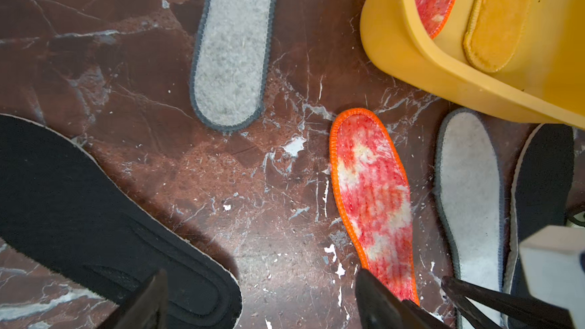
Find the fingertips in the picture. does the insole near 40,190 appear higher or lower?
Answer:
higher
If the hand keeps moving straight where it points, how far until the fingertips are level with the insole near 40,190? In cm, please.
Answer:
approximately 7.2 centimeters
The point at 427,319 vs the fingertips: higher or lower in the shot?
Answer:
lower
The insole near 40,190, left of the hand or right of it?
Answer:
left
